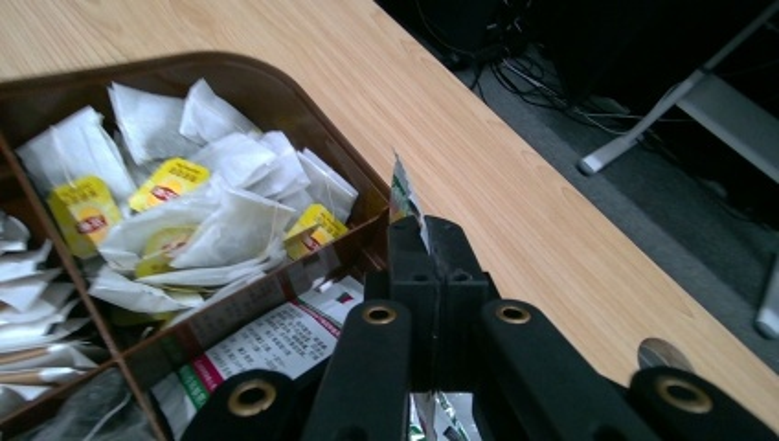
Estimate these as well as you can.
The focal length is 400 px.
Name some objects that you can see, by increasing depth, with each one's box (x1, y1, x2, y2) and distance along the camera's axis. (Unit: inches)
white paper packet: [0, 368, 83, 386], 4.8 in
white paper packet: [0, 342, 108, 371], 5.0 in
white paper packet: [0, 318, 92, 353], 5.5 in
white paper packet: [88, 266, 202, 314], 5.5 in
white paper packet: [0, 268, 62, 312], 5.6 in
white paper packet: [0, 281, 73, 325], 6.0 in
tea bag: [97, 187, 220, 272], 6.2 in
white paper packet: [136, 254, 285, 287], 6.2 in
white printed packet: [152, 277, 364, 439], 6.7 in
tea bag: [17, 107, 136, 204], 7.0 in
tea bag: [171, 180, 296, 268], 7.0 in
tea bag: [189, 132, 276, 187], 7.5 in
tea bag: [108, 83, 200, 165], 7.6 in
tea bag: [248, 130, 310, 200], 7.8 in
tea bag: [298, 149, 358, 222], 8.2 in
tea bag: [178, 79, 259, 143], 8.3 in
brown divided tray: [0, 53, 390, 437], 9.0 in

